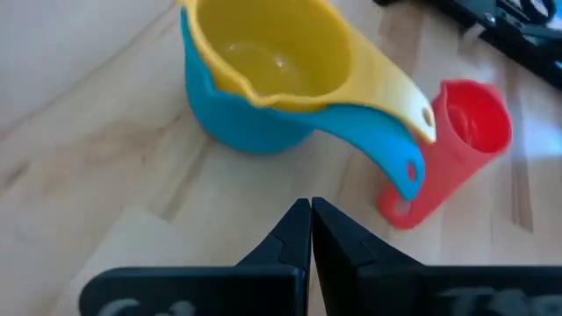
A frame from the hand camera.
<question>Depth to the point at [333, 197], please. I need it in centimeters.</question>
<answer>I'd estimate 17.0 cm.</answer>
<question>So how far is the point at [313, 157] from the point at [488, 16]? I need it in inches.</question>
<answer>approx 9.9 in</answer>
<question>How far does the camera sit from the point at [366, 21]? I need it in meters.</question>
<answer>The camera is 0.242 m from the point at [366, 21].</answer>
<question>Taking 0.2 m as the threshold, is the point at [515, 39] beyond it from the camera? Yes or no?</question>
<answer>Yes</answer>
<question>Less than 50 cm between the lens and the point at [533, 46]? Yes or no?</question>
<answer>Yes</answer>
